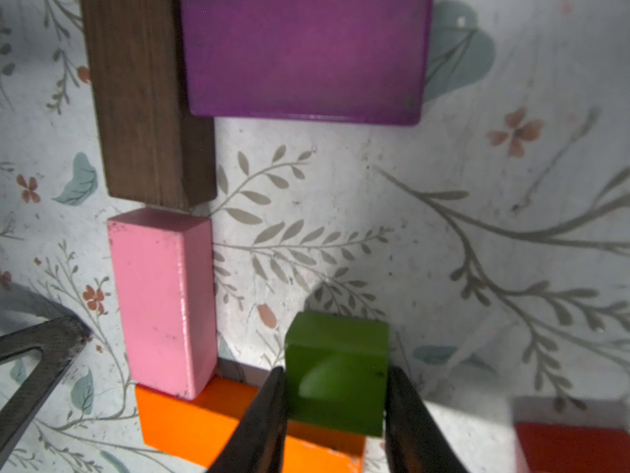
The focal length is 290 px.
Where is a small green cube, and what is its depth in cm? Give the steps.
Position in the image: (337, 349)
Edges: (286, 368), (386, 378)
Size in pixels = sqrt((386 - 286)^2 + (378 - 368)^2) = 100 px
Actual size: about 2.9 cm
Distance = focal length * actual size / size in pixels = 290 * 2.9 / 100 = 8.4 cm
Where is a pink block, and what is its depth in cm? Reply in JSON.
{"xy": [160, 242], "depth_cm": 8.9}
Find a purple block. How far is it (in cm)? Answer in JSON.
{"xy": [305, 45], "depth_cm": 6.4}
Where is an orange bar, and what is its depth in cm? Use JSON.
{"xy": [188, 428], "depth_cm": 10.9}
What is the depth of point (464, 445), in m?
0.097
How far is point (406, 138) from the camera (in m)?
0.078
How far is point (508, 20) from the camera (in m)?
0.066
